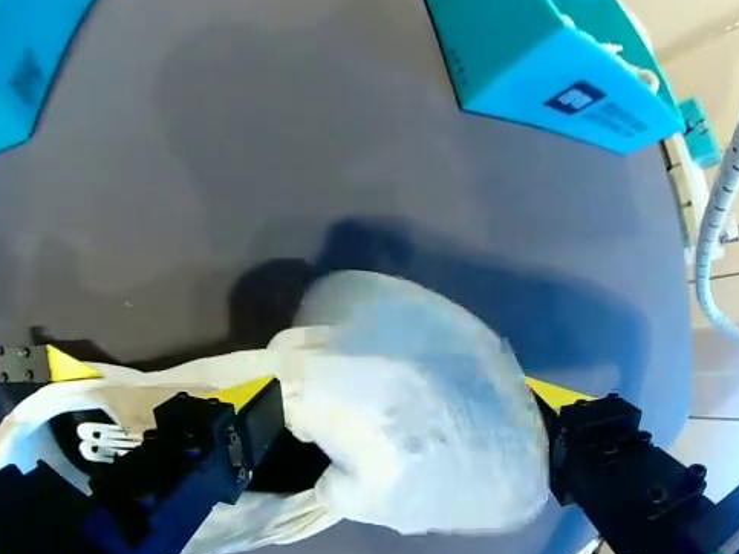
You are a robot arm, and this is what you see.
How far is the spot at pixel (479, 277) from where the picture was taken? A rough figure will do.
26 centimetres
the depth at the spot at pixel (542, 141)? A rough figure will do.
31 centimetres
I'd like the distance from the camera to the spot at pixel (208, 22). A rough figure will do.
20 centimetres
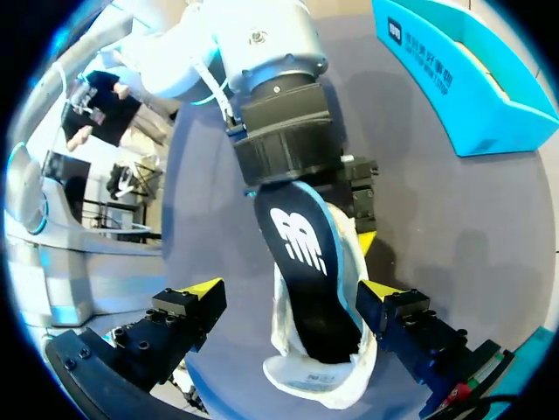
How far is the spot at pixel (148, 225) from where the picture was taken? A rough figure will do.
180 centimetres
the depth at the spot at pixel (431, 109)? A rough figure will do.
20 centimetres
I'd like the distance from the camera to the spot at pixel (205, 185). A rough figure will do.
35 centimetres
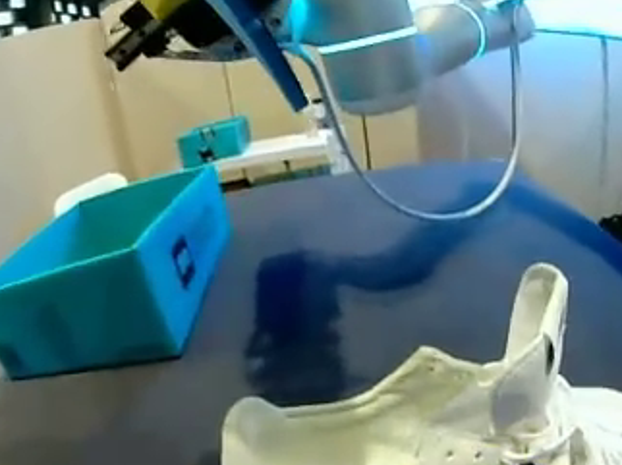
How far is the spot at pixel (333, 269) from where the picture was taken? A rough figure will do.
56 centimetres
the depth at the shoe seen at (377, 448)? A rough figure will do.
21 centimetres
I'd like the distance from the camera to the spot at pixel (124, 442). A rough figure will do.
32 centimetres
